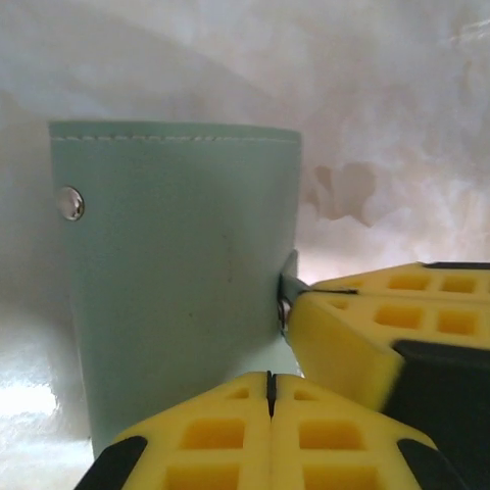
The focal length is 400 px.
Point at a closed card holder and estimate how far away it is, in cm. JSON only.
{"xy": [183, 265], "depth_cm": 9.2}
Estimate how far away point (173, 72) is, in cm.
11.7
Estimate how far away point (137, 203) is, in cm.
8.3
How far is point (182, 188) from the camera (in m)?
0.09
